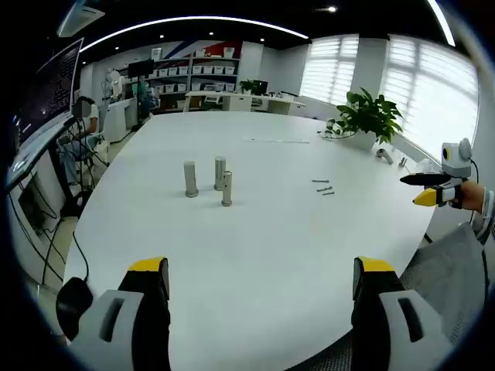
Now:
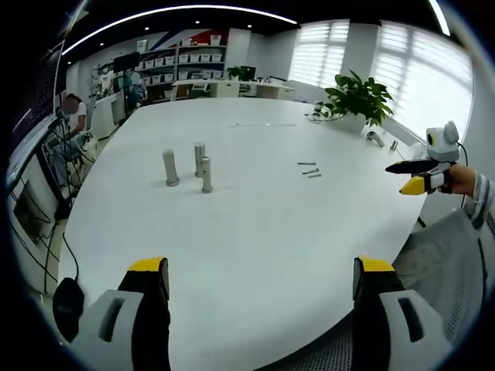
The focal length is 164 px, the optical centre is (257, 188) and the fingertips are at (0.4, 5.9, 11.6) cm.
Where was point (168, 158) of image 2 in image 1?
[188, 170]
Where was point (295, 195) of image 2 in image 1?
[309, 211]
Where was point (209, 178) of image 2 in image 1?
[229, 191]
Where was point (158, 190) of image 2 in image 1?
[175, 200]
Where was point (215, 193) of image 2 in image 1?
[234, 206]
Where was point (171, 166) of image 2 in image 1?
[191, 178]
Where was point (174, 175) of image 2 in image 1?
[194, 186]
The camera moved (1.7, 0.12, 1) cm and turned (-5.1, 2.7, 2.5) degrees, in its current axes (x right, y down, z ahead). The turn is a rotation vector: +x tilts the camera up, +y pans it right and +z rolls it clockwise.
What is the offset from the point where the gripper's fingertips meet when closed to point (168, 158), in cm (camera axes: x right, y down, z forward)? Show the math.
In image 1: (188, 170)
Lens distortion: too large to triangulate
Depth ≈ 24.0 cm
Right of the camera ≈ -14.8 cm
Down from the camera ≈ -5.0 cm
Offset = (right, down, depth) − fingertips = (-14.8, -5.0, 24.0) − (0.4, 5.9, 11.6) = (-15.2, -10.9, 12.4) cm
If I closed now, would that point be between the fingertips? no
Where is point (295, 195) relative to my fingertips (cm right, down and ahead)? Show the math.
In image 1: (309, 211)
Lens distortion: small
Without the rotation = (309, 211) rotated by (5.1, -2.7, -2.5) degrees = (301, 194)
Parallax in x = 301 − 295 = 6 px, too small to triangulate
Depth ≈ 29.6 cm
Right of the camera = (x − centre x) × depth ÷ focal length = (295 − 257) × 29.6 ÷ 164 = 6.9 cm
Down from the camera = (y − centre y) × depth ÷ focal length = (195 − 188) × 29.6 ÷ 164 = 1.3 cm
Offset = (right, down, depth) − fingertips = (6.9, 1.3, 29.6) − (0.4, 5.9, 11.6) = (6.5, -4.6, 18.0) cm
If I closed now, would that point be between the fingertips? no
